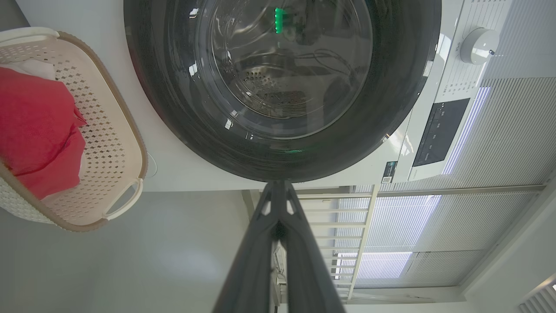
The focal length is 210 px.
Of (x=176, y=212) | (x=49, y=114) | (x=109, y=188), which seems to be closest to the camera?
(x=49, y=114)

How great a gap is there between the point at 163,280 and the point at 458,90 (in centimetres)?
100.1

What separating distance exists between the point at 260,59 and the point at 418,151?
0.40 metres

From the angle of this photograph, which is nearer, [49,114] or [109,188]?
[49,114]

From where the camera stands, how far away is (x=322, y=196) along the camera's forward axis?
1.98 m

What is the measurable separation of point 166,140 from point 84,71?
0.19 metres

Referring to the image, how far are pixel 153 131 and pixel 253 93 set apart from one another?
0.24 meters

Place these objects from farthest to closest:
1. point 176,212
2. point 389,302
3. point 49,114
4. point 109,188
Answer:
point 389,302
point 176,212
point 109,188
point 49,114

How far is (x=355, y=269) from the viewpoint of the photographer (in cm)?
263.4

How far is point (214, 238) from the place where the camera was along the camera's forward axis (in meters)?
1.19

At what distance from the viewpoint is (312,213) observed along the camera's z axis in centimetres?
210.4

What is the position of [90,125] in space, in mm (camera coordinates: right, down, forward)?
(-415, -95, 447)

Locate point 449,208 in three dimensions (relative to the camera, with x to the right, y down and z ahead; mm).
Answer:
(1539, 359, 1872)

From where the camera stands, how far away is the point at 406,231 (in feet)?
6.97

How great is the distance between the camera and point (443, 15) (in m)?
0.32

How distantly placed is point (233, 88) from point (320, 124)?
199 millimetres

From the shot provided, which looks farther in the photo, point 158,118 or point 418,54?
point 158,118

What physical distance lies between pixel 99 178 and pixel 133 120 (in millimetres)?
149

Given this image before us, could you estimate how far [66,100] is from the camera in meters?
0.34

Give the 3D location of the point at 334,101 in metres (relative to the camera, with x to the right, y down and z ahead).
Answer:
(0.111, -0.135, 0.423)

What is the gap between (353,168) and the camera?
51.2 cm

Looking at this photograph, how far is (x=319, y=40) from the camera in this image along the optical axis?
38.6 cm

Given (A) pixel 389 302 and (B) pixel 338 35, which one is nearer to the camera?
(B) pixel 338 35
